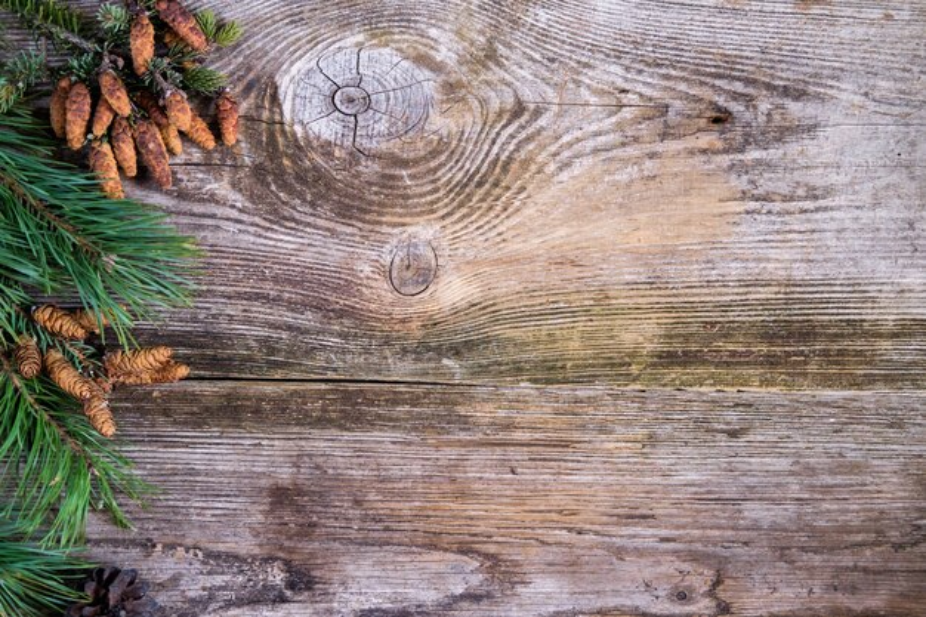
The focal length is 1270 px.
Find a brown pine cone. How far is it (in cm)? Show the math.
Pixel: (153, 151)
Edges: (141, 120), (166, 187)
Apparent size = sqrt((166 - 141)^2 + (187 - 120)^2) = 72 px
Physical size ≈ 3.4 cm
Depth = focal length * physical size / apparent size = 1270 * 3.4 / 72 = 60.0 cm
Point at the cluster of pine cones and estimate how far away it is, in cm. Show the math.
Pixel: (98, 379)
Edges: (18, 342), (178, 381)
Apparent size = sqrt((178 - 18)^2 + (381 - 342)^2) = 165 px
Physical size ≈ 8.0 cm
Depth = focal length * physical size / apparent size = 1270 * 8.0 / 165 = 61.6 cm
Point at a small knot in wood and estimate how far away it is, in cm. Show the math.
Pixel: (413, 267)
Edges: (403, 295), (423, 240)
Apparent size = sqrt((423 - 403)^2 + (295 - 240)^2) = 59 px
Physical size ≈ 3.0 cm
Depth = focal length * physical size / apparent size = 1270 * 3.0 / 59 = 64.6 cm
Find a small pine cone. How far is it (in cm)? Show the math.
Pixel: (77, 114)
Edges: (74, 148), (79, 82)
Apparent size = sqrt((79 - 74)^2 + (148 - 82)^2) = 66 px
Physical size ≈ 3.1 cm
Depth = focal length * physical size / apparent size = 1270 * 3.1 / 66 = 59.7 cm
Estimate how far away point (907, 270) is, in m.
0.661
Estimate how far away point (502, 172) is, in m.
0.650
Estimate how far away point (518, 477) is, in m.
0.674
